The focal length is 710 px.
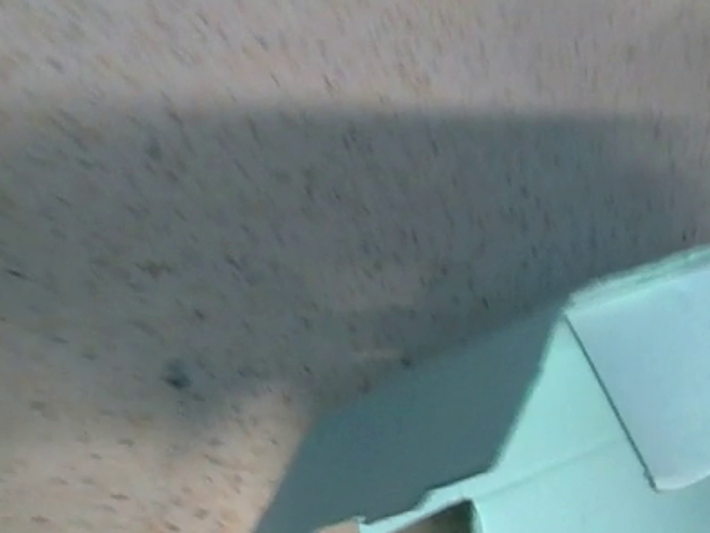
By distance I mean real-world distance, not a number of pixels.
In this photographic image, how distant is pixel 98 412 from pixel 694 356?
147mm

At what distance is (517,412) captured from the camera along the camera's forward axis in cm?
10.8

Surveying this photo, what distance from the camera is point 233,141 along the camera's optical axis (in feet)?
0.778

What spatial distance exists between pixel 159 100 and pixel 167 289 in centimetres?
6.4

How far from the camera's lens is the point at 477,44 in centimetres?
31.2

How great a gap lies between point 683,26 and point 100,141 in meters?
0.328

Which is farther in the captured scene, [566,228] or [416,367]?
[566,228]

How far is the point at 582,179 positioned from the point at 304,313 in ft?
0.513

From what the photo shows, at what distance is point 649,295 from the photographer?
137 mm

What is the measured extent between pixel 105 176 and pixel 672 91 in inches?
11.62

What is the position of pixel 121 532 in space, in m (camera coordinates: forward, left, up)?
(0.183, 0.063, -0.072)

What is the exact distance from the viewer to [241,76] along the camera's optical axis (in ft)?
0.808

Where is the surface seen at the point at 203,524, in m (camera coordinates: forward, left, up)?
(0.194, 0.043, -0.074)

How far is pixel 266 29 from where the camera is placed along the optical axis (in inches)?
10.15

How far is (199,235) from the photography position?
0.724 feet

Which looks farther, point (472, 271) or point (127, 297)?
point (472, 271)

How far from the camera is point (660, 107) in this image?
366 millimetres

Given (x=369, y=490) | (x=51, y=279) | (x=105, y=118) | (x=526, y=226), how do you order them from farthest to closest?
(x=526, y=226), (x=105, y=118), (x=51, y=279), (x=369, y=490)

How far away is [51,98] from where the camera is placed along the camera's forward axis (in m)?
0.210

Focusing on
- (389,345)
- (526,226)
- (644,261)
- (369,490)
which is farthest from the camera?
(644,261)

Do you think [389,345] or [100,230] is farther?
[389,345]

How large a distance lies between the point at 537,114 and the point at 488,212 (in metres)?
0.061

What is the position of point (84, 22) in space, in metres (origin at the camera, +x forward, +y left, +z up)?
(0.223, 0.086, 0.078)
